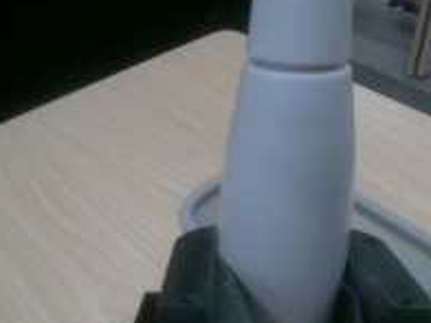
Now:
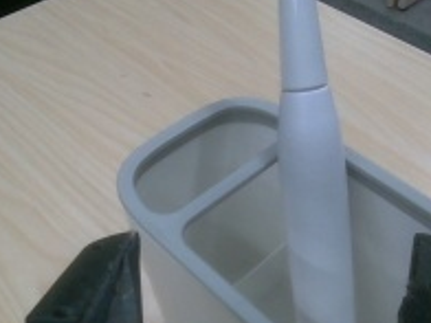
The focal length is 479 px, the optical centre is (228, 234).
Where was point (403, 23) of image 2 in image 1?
[422, 89]
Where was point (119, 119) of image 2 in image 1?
[168, 175]
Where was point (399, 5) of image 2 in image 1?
[418, 73]
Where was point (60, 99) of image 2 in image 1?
[119, 159]
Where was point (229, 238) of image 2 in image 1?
hidden
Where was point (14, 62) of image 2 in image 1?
[80, 129]
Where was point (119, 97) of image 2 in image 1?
[168, 157]
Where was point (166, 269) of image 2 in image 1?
hidden
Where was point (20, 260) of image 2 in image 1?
[88, 287]
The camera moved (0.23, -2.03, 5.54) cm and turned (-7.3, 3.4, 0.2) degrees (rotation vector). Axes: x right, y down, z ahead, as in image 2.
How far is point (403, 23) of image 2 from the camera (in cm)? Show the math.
Match in image 1: (422, 89)
Lens distortion: small
Corrected for the turn = (422, 89) rotated by (7.3, -3.4, -0.2) degrees = (397, 23)
Parallax in x = 397 - 403 = -6 px, too small to triangulate
Depth ≈ 152.9 cm
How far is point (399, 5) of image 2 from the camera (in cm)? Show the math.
Match in image 1: (418, 73)
Lens distortion: small
Corrected for the turn = (418, 73) rotated by (7.3, -3.4, -0.2) degrees = (394, 5)
Parallax in x = 394 - 399 = -5 px, too small to triangulate
Depth ≈ 156.5 cm
